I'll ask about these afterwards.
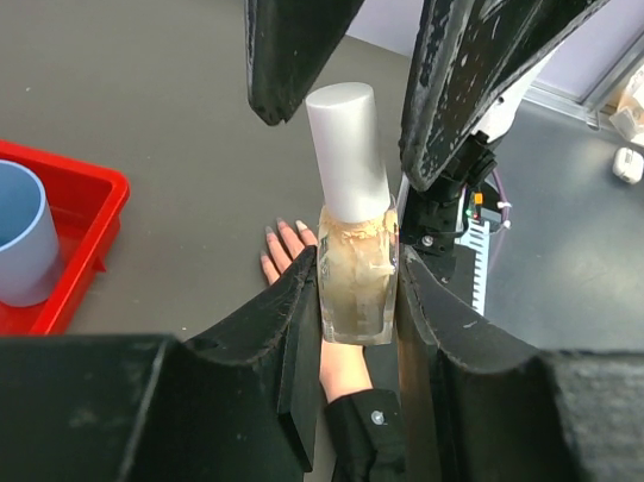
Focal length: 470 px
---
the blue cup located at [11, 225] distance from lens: 42 cm
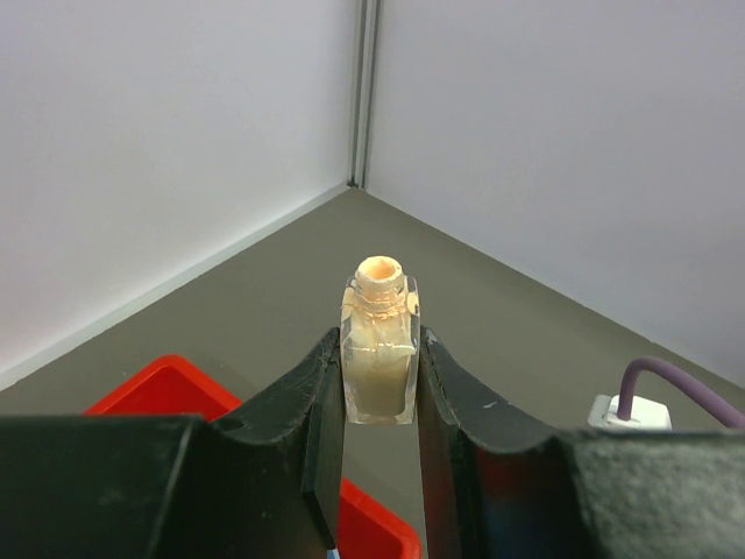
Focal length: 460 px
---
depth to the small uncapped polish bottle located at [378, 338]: 11 cm
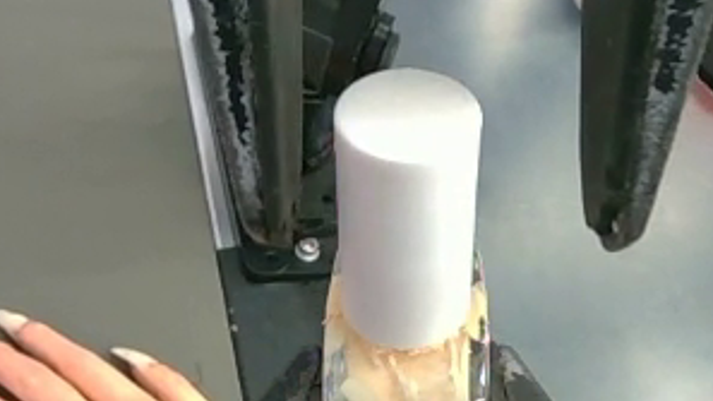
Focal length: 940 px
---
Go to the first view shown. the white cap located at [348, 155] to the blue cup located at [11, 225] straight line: 44 cm
